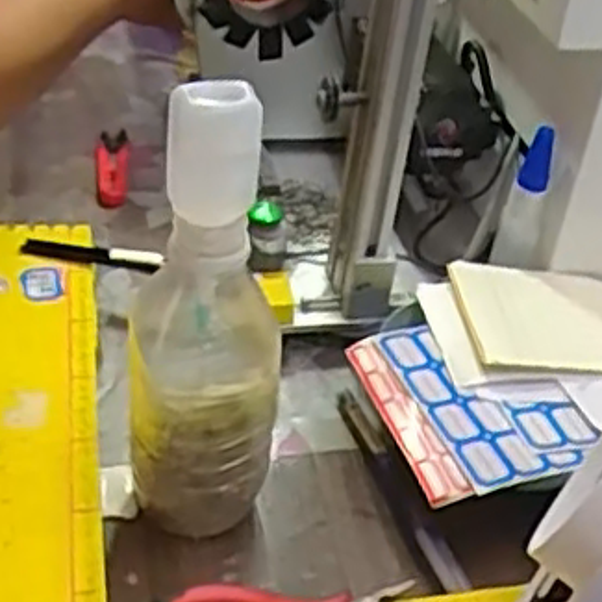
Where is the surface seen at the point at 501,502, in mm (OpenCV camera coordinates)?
(95, 96, 495)

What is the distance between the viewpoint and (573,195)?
578mm

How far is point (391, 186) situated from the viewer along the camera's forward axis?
1.773ft

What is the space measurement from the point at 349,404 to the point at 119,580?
0.512 feet

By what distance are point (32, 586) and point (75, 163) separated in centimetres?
41.9

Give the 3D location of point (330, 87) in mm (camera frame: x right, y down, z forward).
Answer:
(15, -110, 536)

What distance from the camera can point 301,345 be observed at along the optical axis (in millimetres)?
611

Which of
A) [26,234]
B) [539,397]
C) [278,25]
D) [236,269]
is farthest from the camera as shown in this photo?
[278,25]

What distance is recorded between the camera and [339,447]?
557 mm

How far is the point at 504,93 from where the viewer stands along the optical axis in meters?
0.655

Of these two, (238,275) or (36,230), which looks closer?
(238,275)

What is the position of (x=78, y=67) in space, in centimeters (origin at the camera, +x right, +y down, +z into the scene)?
(-18.5, -19.5, 87.5)

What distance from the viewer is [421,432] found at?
0.515 m

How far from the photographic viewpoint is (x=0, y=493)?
0.482m

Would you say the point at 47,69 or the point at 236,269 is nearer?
the point at 236,269

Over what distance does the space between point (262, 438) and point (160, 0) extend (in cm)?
37.1

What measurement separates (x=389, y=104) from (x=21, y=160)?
0.331 m

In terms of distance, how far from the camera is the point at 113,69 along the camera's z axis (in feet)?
3.055

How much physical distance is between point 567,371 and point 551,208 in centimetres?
10.0

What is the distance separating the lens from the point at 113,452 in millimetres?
549

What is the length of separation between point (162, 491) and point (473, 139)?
0.306 metres

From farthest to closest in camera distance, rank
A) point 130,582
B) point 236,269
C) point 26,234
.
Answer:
point 26,234 > point 130,582 > point 236,269

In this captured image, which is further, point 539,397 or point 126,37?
point 126,37
